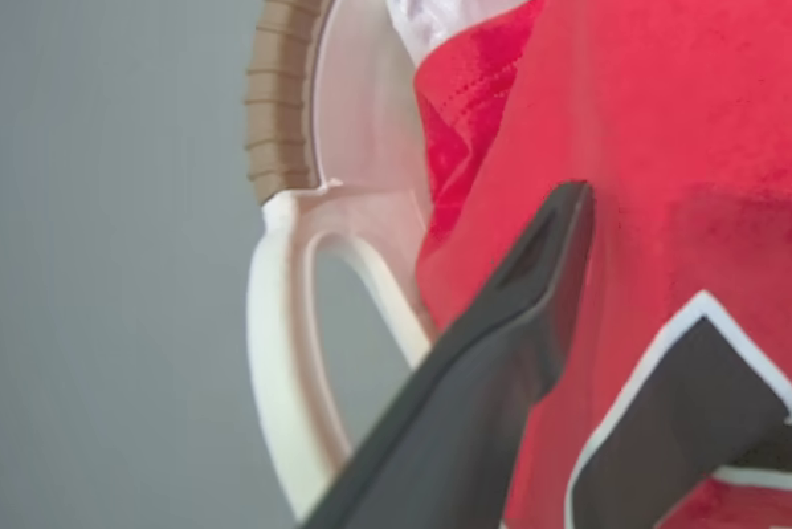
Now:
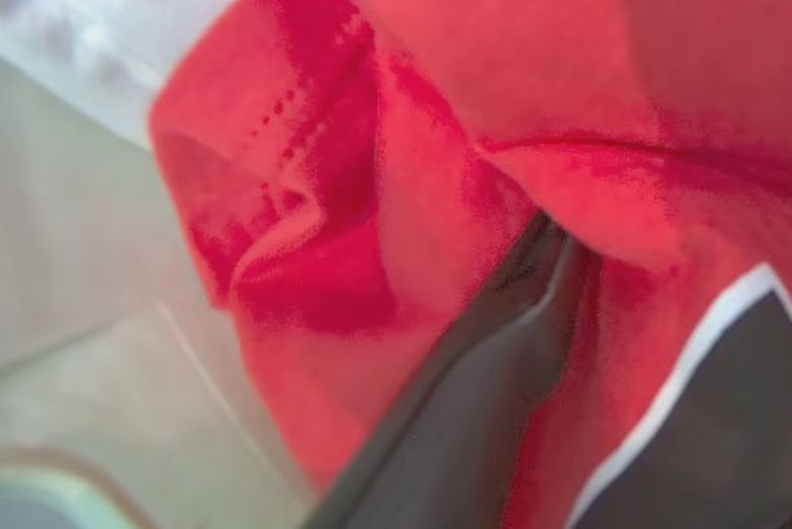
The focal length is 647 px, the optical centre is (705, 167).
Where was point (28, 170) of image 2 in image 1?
[381, 97]
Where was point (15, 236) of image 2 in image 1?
[369, 127]
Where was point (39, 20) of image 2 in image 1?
[421, 23]
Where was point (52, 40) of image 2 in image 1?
[424, 33]
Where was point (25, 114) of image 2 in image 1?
[388, 69]
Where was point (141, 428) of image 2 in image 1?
[400, 247]
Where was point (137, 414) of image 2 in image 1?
[399, 239]
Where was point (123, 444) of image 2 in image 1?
[393, 250]
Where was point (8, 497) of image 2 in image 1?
[348, 249]
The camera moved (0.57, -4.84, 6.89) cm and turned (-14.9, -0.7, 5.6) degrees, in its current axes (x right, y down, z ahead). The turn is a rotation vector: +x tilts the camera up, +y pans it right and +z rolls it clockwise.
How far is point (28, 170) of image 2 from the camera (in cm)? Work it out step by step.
Same point in image 1: (381, 97)
Lens distortion: too large to triangulate
Estimated depth: about 7.6 cm
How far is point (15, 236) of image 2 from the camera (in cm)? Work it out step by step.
Same point in image 1: (369, 127)
Lens distortion: too large to triangulate
Estimated depth: about 7.5 cm
